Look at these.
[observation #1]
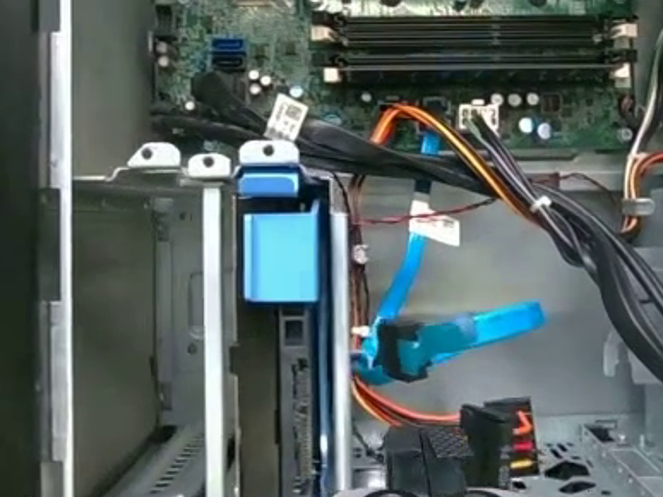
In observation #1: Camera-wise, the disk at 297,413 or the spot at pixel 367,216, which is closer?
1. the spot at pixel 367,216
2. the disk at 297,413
2
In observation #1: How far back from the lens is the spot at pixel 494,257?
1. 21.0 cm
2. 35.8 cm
2
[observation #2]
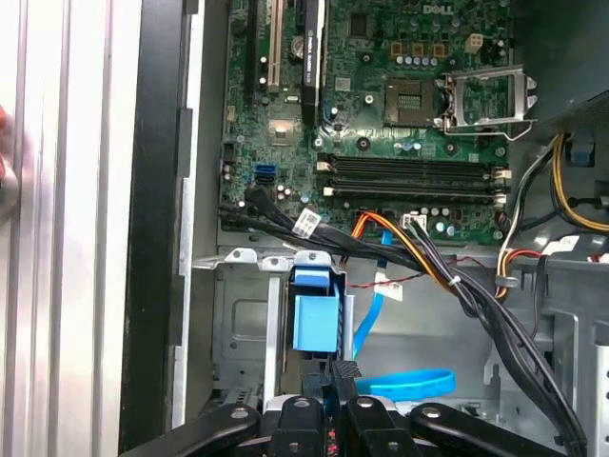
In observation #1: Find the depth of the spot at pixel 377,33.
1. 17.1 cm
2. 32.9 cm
2
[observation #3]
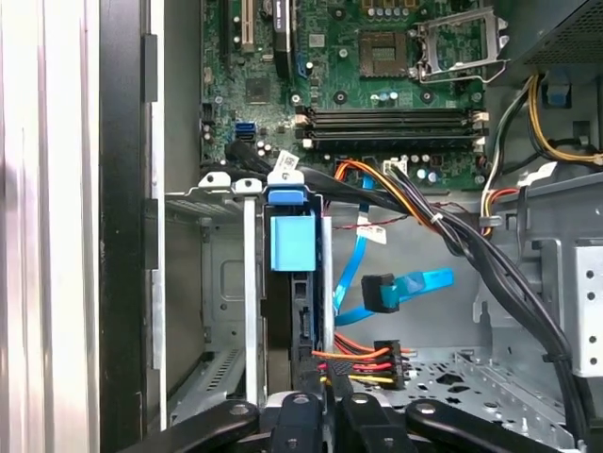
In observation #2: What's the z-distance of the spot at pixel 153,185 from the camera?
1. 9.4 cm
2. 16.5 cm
2
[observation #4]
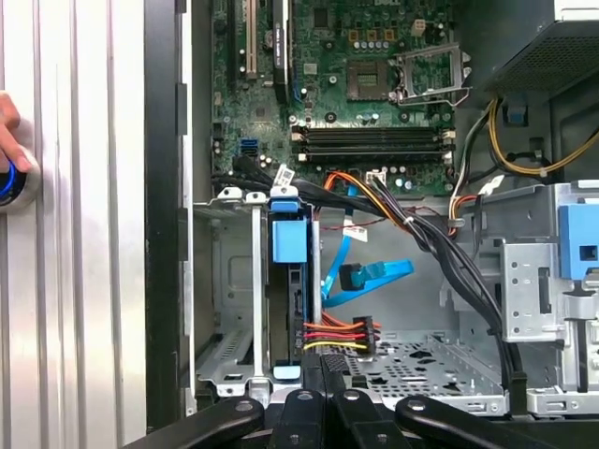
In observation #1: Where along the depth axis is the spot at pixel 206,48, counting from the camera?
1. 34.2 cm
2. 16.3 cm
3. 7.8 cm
1
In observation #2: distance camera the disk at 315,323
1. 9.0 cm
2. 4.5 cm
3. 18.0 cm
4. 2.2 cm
3
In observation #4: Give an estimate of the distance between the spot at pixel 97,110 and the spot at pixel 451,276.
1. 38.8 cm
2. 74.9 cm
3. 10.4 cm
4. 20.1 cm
1
